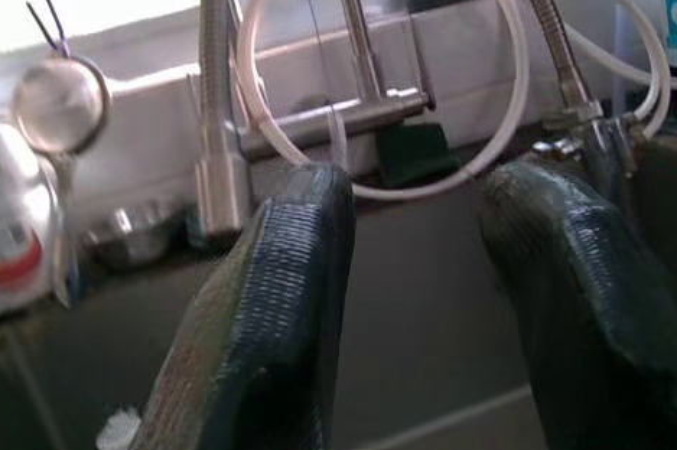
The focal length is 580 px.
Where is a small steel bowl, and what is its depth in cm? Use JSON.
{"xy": [134, 235], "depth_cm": 44.1}
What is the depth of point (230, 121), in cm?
25.9
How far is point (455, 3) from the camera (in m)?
0.542
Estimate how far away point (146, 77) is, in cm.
53.2
